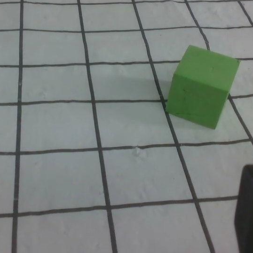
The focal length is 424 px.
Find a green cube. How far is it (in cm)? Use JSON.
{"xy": [202, 87], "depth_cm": 25.9}
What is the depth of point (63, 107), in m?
0.28
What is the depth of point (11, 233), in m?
0.22
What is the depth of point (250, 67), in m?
0.33
